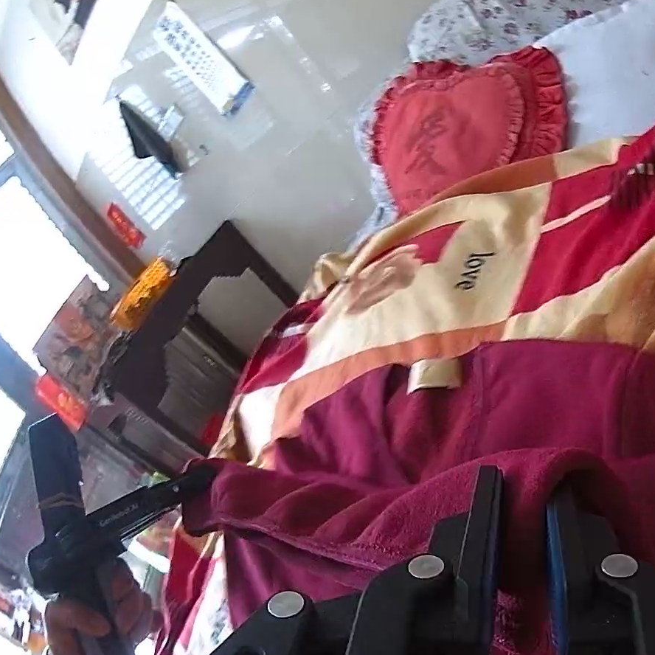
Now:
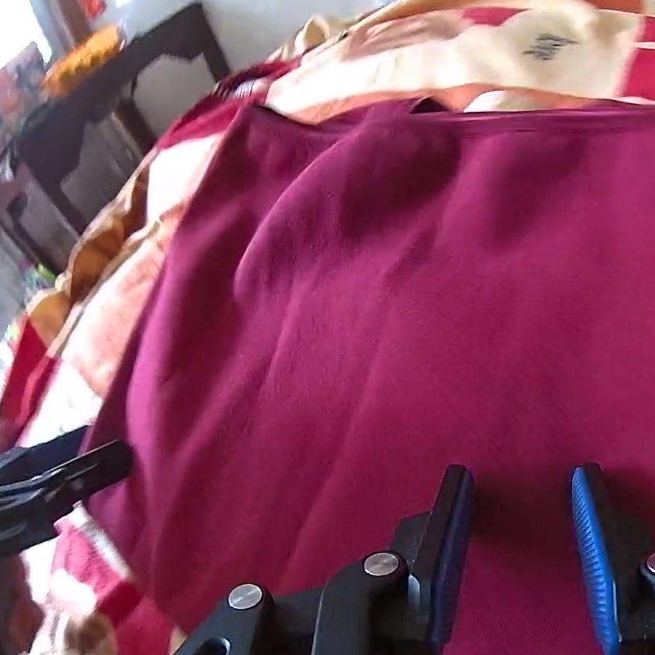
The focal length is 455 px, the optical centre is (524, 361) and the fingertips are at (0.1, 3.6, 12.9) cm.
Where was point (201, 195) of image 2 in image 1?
[284, 450]
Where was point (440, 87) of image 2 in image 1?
[408, 339]
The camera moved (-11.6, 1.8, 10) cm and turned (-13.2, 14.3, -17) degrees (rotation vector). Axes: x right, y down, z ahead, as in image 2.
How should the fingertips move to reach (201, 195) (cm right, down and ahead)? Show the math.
Same point in image 1: (284, 450)
Lens distortion: too large to triangulate
Estimated depth ≈ 19.3 cm
Right of the camera ≈ -17.9 cm
Down from the camera ≈ -9.2 cm
Offset = (right, down, depth) − fingertips = (-17.9, -9.2, 19.3) − (0.1, 3.6, 12.9) = (-18.0, -12.8, 6.4) cm
Is that point where the fingertips would close? no
